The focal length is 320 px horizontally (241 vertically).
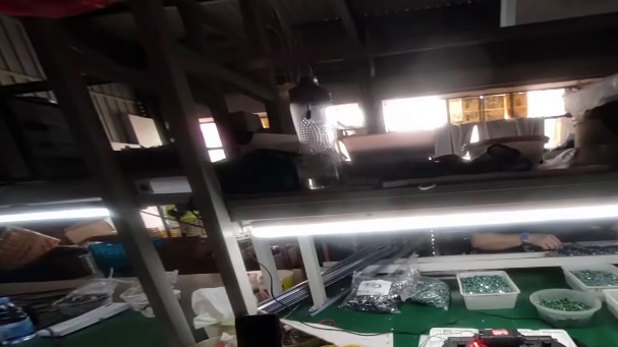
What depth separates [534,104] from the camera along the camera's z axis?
7.076 meters

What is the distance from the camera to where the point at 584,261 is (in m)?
0.743

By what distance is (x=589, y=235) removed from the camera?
42.35 inches

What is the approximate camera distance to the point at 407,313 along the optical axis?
2.366ft

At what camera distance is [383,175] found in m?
0.539

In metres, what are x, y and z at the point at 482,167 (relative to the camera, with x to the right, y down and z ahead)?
(0.257, -0.022, 0.463)

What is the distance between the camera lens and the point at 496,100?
7457mm

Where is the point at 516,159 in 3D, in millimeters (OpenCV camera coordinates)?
(320, -42, 470)

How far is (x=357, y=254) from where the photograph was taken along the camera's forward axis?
1085 millimetres

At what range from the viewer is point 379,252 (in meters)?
1.053

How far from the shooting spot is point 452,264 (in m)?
1.010
